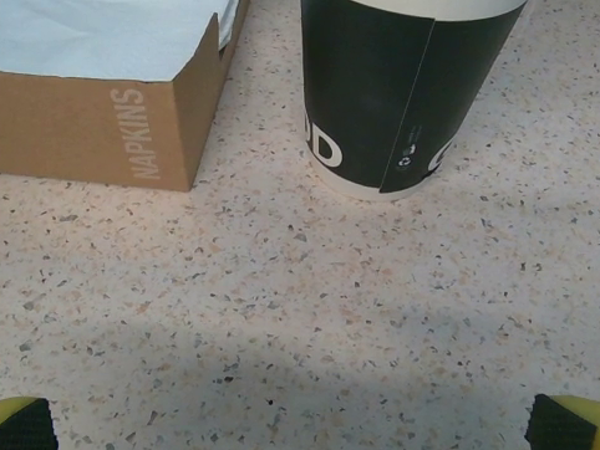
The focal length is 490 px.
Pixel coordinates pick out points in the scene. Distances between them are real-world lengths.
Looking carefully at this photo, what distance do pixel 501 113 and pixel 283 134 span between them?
0.405 feet

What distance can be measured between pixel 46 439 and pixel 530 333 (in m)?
0.168

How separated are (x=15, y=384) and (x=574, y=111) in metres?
0.305

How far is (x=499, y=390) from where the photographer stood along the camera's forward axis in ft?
0.563

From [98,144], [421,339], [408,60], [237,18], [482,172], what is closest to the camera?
[408,60]

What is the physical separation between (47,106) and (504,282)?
198 millimetres

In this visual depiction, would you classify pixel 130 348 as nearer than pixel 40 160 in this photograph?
Yes

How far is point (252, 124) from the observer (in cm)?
25.6

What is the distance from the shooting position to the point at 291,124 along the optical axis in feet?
0.848

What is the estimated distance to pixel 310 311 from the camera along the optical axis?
0.614 ft

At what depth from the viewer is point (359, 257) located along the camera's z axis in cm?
20.5

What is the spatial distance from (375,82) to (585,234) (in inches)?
4.94

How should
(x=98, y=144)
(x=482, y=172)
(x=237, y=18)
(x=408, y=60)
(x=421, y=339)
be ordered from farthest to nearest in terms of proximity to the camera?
(x=237, y=18), (x=482, y=172), (x=98, y=144), (x=421, y=339), (x=408, y=60)

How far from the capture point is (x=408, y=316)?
18.8 centimetres

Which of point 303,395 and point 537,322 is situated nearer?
point 303,395

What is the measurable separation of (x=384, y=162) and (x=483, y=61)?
5.2 centimetres

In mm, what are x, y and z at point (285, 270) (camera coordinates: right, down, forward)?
(-6, 19, 198)

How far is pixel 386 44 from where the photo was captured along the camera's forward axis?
0.159 m

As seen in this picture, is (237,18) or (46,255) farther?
(237,18)

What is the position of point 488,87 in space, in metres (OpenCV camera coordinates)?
(0.110, -0.080, 0.291)

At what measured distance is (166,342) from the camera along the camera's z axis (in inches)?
6.87

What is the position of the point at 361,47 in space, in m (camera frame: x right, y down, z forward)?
(0.020, -0.059, 0.164)

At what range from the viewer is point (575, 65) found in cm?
31.3
